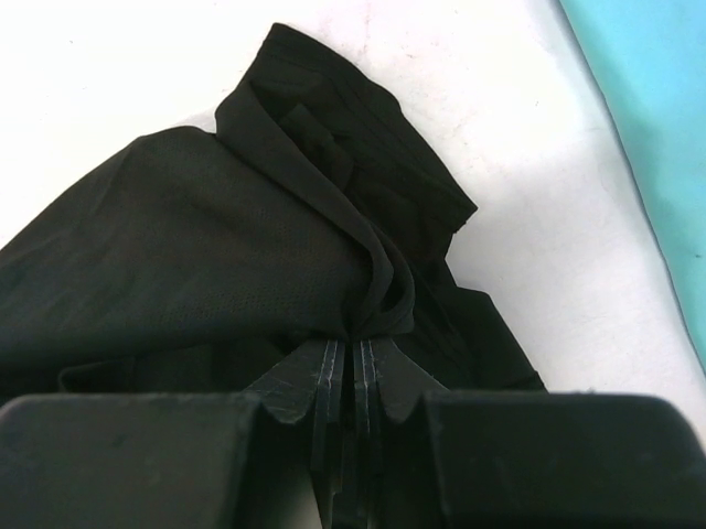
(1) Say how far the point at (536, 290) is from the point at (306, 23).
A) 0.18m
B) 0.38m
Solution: A) 0.18m
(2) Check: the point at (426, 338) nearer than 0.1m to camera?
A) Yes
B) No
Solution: B) No
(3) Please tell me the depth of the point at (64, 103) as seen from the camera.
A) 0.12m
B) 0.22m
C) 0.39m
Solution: B) 0.22m
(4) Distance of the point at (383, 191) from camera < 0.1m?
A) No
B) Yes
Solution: A) No
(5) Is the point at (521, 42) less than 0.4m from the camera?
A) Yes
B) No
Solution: A) Yes
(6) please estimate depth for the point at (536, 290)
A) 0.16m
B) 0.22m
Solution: B) 0.22m
